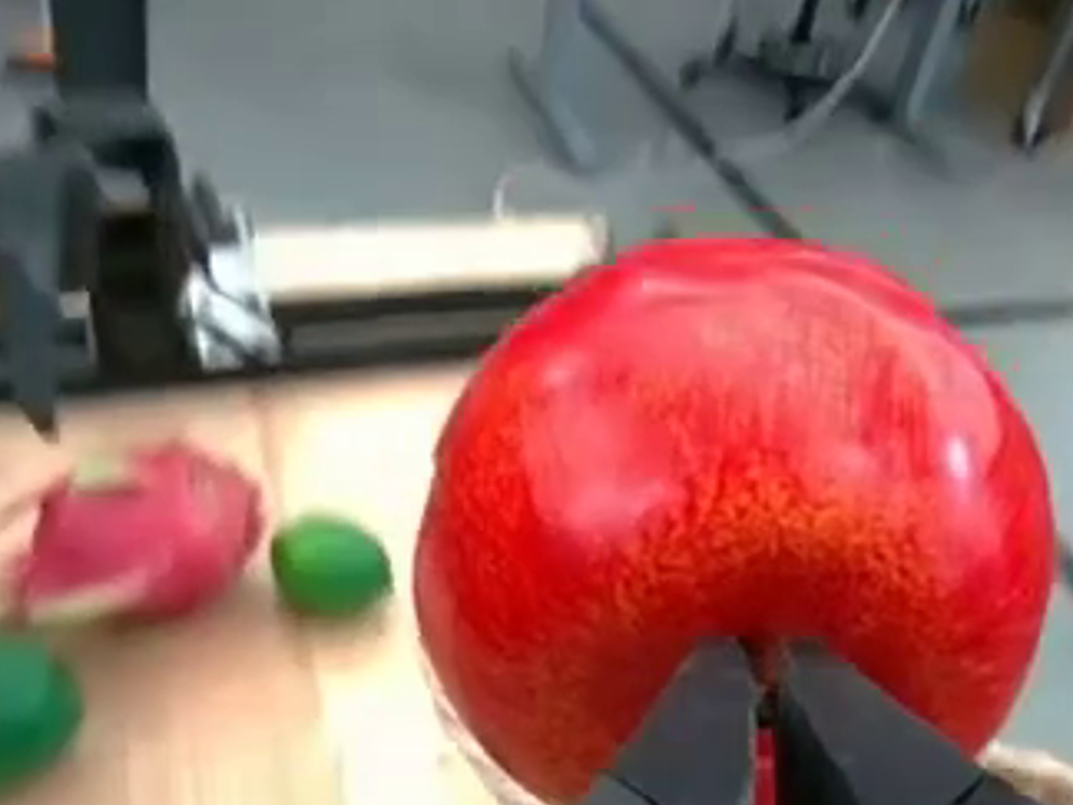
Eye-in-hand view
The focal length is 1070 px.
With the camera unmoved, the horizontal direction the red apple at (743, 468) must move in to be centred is left.
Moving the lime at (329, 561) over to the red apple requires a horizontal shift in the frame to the right.
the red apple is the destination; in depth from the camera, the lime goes closer
